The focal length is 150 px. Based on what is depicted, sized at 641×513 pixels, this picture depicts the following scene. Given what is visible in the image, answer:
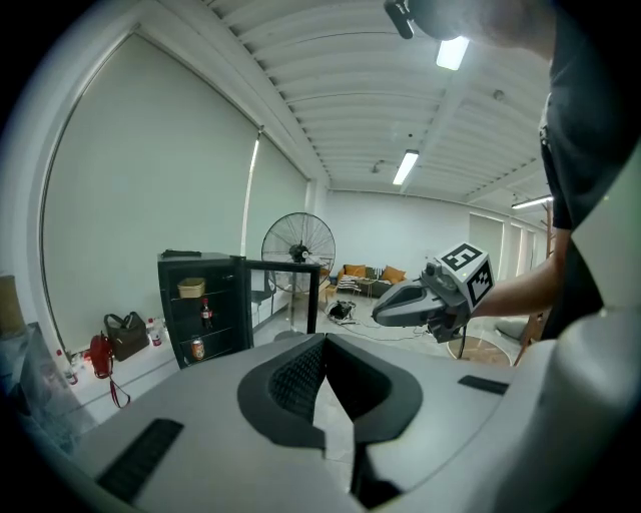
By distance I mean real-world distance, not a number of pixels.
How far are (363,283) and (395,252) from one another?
1.29m

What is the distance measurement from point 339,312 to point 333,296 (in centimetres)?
80.6

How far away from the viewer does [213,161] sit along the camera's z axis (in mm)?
1140

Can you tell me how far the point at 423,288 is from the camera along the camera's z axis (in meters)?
0.22

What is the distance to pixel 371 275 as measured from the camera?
12.872ft

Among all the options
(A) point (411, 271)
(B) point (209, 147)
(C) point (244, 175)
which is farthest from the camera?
(A) point (411, 271)

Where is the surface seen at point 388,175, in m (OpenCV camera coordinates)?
(1.601, -2.007, 3.272)

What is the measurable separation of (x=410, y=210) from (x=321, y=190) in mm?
2445

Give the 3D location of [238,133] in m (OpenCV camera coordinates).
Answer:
(-0.962, -1.427, 1.317)

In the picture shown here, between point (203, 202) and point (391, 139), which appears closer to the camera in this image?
point (203, 202)

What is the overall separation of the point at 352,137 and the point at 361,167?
1039 mm

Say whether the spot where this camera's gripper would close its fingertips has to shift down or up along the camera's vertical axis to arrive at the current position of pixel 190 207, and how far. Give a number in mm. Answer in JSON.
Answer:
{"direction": "up", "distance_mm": 485}

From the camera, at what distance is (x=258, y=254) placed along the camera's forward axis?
2030mm

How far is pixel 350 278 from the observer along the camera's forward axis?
142.02 inches

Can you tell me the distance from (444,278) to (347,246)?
157.63 inches

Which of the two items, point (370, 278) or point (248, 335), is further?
point (370, 278)

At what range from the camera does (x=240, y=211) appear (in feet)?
5.32

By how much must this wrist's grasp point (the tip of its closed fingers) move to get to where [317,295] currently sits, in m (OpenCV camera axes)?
(-0.032, 0.137, 0.645)

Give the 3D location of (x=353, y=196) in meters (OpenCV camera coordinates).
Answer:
(0.856, -1.716, 4.046)

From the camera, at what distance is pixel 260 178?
1850mm

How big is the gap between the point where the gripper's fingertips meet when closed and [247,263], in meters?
0.70

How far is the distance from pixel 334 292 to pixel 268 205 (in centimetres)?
191.6

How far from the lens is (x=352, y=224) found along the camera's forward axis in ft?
13.42

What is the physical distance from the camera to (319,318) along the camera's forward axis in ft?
7.48

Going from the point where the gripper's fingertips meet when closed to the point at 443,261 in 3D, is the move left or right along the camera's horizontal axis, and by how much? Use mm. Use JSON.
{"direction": "right", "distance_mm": 187}

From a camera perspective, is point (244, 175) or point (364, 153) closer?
point (244, 175)

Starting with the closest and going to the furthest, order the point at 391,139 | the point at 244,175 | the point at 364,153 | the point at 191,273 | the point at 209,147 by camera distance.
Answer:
the point at 191,273 < the point at 209,147 < the point at 244,175 < the point at 391,139 < the point at 364,153
